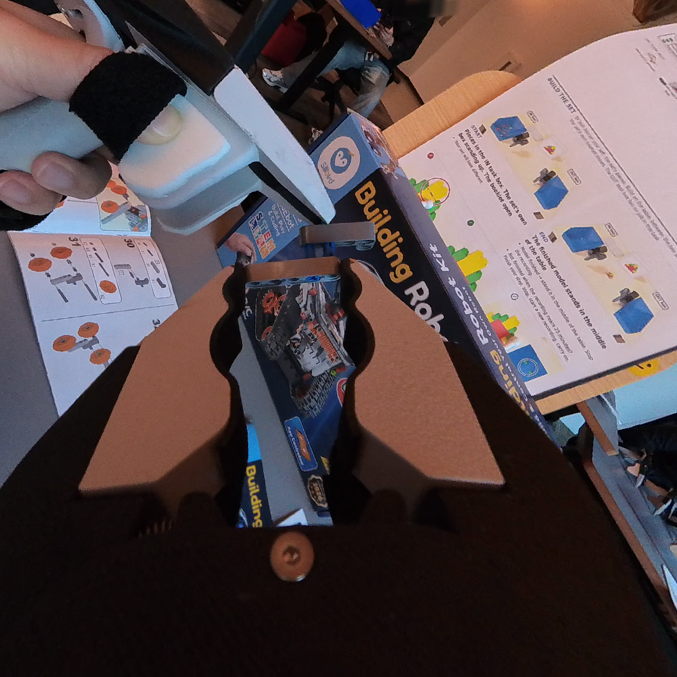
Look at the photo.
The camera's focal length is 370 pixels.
pixel <571, 338> behind pixel <521, 572> (depth): 0.317 m.
estimated depth of pixel <614, 524>: 1.492 m.
pixel <124, 117> camera range: 0.108 m.
farther one between pixel <23, 334> and pixel <648, 596>: Pixel <648, 596>.
pixel <505, 366> camera distance: 0.301 m.
